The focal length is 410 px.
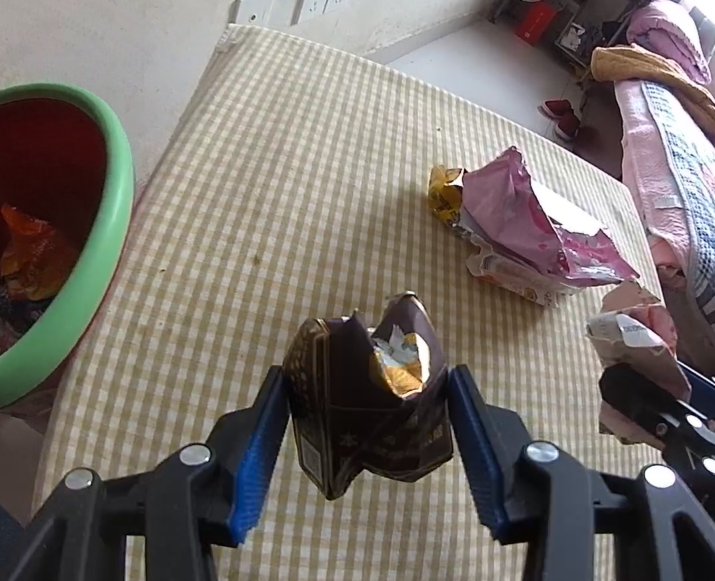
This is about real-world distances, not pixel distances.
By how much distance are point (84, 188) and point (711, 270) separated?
747 mm

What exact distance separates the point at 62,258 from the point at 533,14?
2.468 meters

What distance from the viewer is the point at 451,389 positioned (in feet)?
0.348

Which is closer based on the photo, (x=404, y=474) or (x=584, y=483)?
(x=584, y=483)

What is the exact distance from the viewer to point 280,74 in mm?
343

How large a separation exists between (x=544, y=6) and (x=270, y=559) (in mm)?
2565

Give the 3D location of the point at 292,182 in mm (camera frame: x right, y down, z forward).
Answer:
(-47, -78, 288)

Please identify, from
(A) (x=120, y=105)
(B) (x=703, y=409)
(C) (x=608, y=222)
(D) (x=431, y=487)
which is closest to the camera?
(B) (x=703, y=409)

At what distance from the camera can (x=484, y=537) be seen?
0.711ft

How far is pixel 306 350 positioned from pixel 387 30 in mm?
1251

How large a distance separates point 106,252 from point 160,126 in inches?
20.05

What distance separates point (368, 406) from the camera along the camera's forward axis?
0.096 metres

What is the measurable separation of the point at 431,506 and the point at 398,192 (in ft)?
0.761

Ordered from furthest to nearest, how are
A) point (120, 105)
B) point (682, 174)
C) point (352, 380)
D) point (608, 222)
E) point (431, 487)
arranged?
point (682, 174)
point (120, 105)
point (608, 222)
point (431, 487)
point (352, 380)

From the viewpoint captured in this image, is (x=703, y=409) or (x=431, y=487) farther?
(x=431, y=487)

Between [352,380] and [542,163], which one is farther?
[542,163]

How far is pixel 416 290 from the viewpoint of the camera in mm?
284

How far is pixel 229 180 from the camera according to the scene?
0.273 metres

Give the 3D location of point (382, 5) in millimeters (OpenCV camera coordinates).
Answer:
(62, -763, 910)

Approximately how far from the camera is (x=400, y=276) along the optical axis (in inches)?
11.21

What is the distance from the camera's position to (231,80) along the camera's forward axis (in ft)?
1.038

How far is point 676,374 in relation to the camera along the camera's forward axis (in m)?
0.122

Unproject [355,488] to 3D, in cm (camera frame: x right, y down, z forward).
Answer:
(-0.2, 11.0, 21.0)
